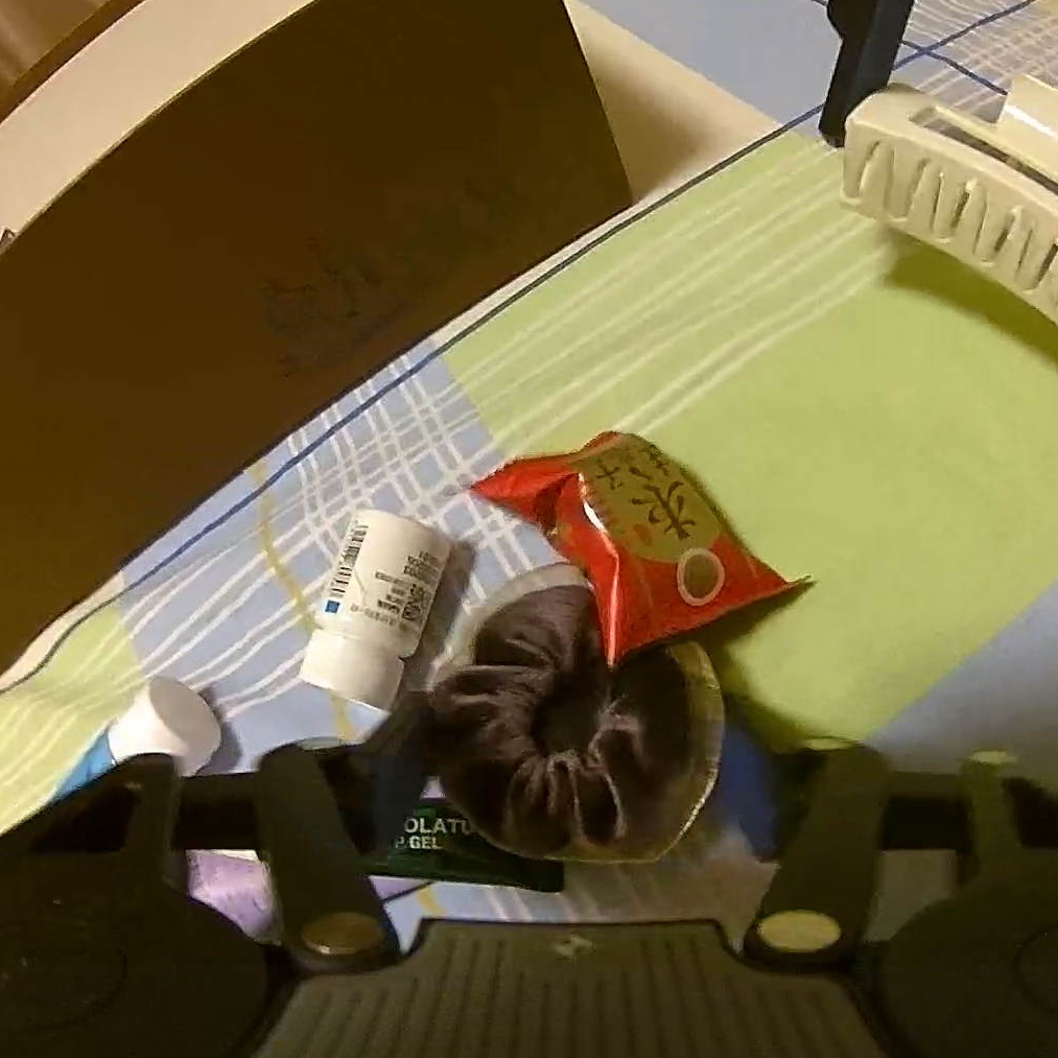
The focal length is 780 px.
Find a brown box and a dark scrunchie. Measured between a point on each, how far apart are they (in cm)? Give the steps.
Brown box: at (410, 139), depth ≈ 19.0 cm
Dark scrunchie: at (556, 751), depth ≈ 14.1 cm
Offset in the image plane ≈ 15.2 cm
Depth offset = 19.0 − 14.1 = 4.9 cm
Distance = √(offset in the image plane² + depth offset²) = √(15.2² + 4.9²) = 16.0 cm
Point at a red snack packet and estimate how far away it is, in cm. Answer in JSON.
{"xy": [614, 507], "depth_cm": 16.1}
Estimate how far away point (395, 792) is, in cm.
11.1
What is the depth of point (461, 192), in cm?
21.1
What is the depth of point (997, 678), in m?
0.148
